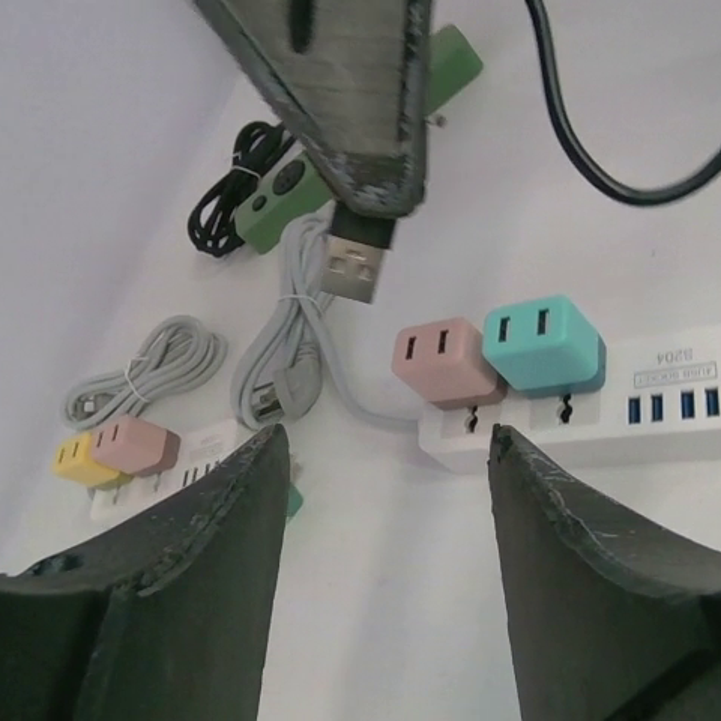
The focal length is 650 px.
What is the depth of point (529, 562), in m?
0.100
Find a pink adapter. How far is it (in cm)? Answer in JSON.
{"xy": [442, 367], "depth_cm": 29.1}
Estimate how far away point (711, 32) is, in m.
0.390
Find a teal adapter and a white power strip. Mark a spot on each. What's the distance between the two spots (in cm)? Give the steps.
Teal adapter: pixel (544, 344), depth ~ 26.2 cm
White power strip: pixel (681, 376), depth ~ 27.1 cm
Difference in the image plane ~ 6.1 cm
Depth difference = 27.1 - 26.2 = 0.9 cm
Distance = sqrt(difference in the image plane**2 + depth difference**2) = sqrt(6.1**2 + 0.9**2) = 6.2 cm
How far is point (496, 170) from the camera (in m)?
0.448
